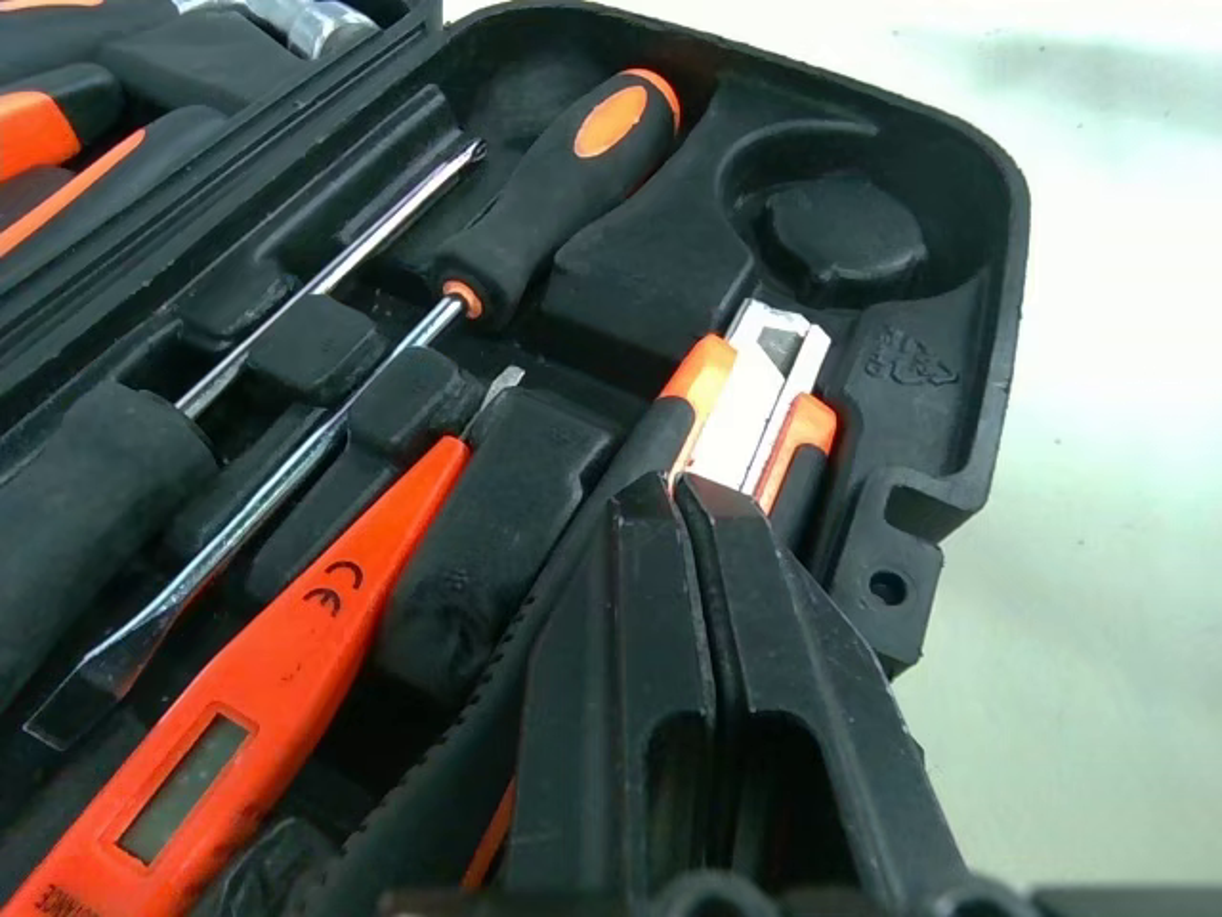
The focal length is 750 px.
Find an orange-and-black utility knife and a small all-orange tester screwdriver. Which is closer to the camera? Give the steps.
Orange-and-black utility knife: at (764, 411), depth ≈ 12.2 cm
Small all-orange tester screwdriver: at (287, 669), depth ≈ 9.6 cm
Compare the depths: 9.6 < 12.2
Closer to the camera: small all-orange tester screwdriver
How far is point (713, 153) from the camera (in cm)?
16.2
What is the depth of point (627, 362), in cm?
13.6
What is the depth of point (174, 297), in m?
0.129
